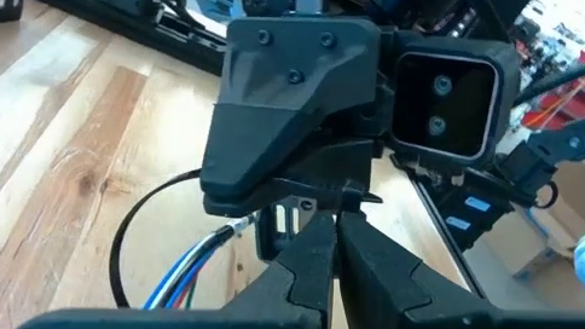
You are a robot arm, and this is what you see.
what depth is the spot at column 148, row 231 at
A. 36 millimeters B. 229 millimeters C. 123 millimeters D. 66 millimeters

B. 229 millimeters

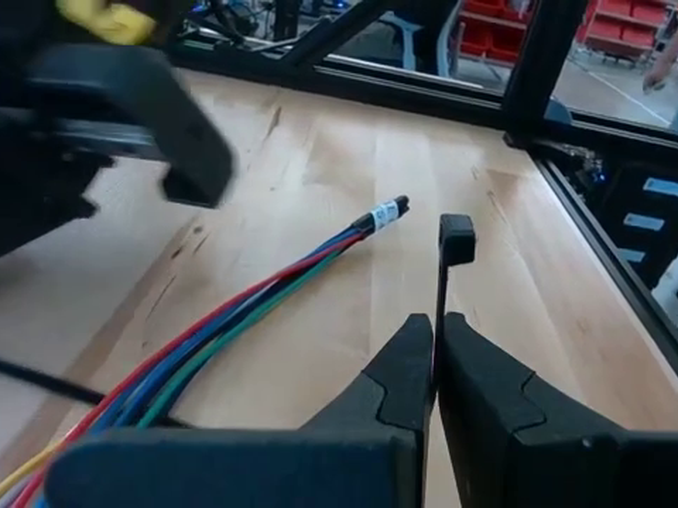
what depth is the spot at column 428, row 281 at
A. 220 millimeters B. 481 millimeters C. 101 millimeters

A. 220 millimeters

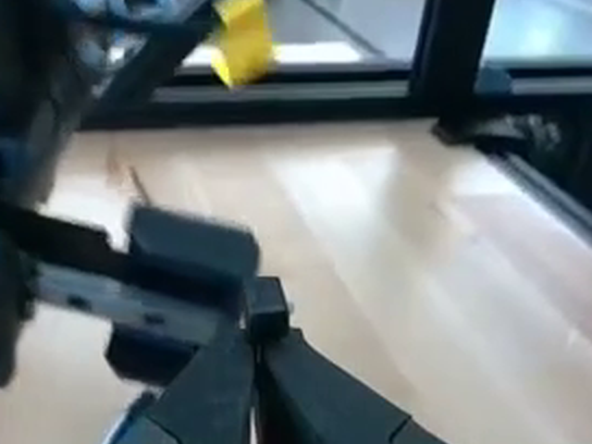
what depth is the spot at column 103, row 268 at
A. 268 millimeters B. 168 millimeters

B. 168 millimeters

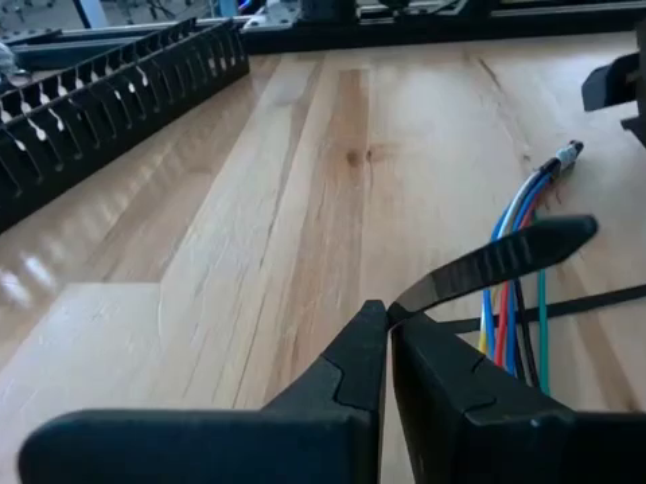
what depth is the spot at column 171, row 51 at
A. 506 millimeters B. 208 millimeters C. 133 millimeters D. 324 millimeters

D. 324 millimeters

